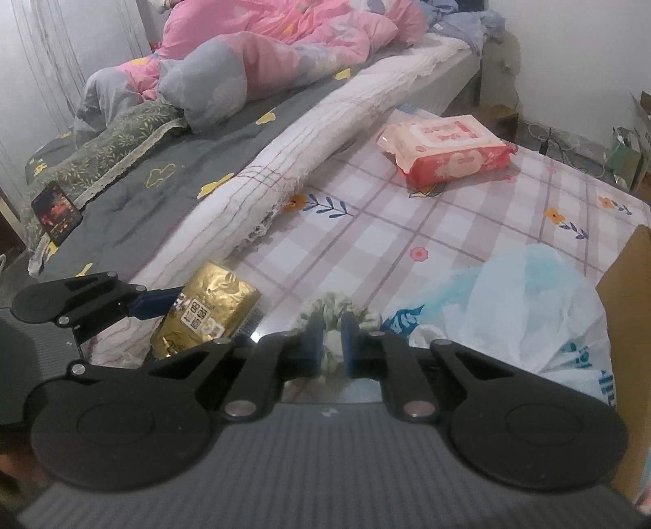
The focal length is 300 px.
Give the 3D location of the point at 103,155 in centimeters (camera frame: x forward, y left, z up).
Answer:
(46.2, 45.8, 19.9)

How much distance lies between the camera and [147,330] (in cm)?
26.7

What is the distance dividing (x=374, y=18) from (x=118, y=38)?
245.2cm

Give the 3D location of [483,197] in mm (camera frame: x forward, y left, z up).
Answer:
(380, -213, 79)

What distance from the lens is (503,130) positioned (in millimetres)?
1188

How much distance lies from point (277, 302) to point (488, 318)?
21.3 cm

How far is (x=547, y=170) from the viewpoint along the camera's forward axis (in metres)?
0.40

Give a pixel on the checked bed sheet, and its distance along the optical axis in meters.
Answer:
(407, 219), 0.373 meters

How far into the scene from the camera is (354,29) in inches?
28.70

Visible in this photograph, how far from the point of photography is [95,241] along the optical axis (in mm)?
345

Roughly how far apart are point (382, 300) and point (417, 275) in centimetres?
4.9

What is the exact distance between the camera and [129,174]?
1.525 ft

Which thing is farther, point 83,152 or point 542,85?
point 542,85

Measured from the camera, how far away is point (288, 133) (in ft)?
1.44

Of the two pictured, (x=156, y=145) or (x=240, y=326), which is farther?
(x=156, y=145)

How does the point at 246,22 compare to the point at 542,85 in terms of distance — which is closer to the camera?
the point at 246,22

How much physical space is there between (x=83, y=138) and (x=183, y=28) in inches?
21.28

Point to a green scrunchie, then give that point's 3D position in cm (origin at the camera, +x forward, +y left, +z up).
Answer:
[332, 315], at (13.2, -0.1, -2.7)

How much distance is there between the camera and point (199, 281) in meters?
0.18
